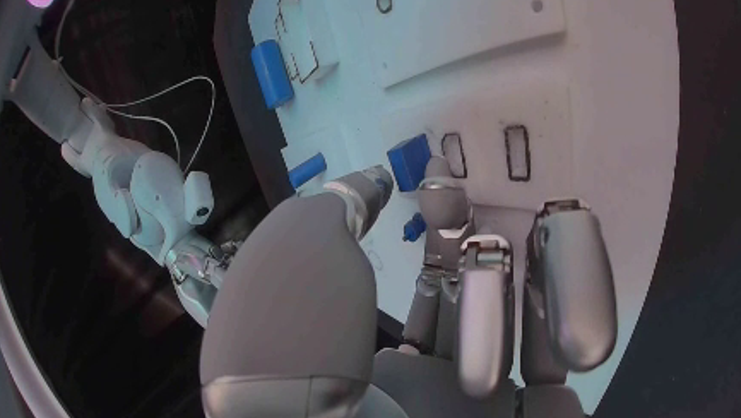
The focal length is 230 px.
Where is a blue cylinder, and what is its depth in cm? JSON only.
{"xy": [315, 165], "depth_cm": 22.8}
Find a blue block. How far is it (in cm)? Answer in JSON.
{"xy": [267, 59], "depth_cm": 21.1}
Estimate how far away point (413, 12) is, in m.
0.109
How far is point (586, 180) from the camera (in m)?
0.090
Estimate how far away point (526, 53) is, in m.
0.087
